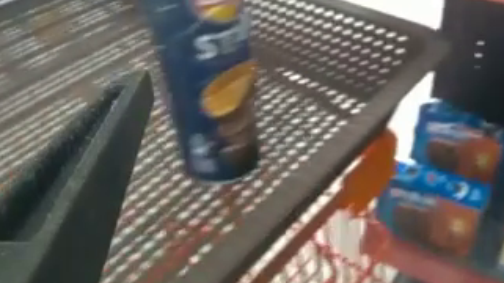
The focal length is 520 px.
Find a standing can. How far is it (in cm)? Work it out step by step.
Pixel: (201, 36)
Endpoints: (157, 52), (249, 41)
Apparent span = √((249 − 157)² + (52 − 41)²) = 93 px
Physical span ≈ 5.5 cm
Depth = focal length × physical span ÷ apparent span = 520 × 5.5 ÷ 93 = 30.8 cm
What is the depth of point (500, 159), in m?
0.678
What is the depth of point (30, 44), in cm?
54.7
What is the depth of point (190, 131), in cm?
34.3
